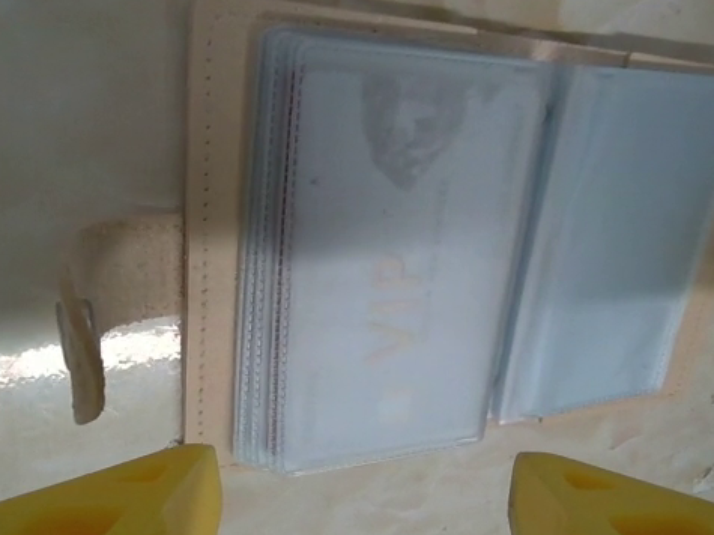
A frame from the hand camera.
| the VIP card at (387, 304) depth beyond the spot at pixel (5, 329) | 2.4 cm |
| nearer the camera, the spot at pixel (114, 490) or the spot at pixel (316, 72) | the spot at pixel (114, 490) |
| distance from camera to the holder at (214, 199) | 11.6 cm |
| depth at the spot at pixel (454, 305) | 14.2 cm |
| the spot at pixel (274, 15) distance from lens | 11.0 cm |
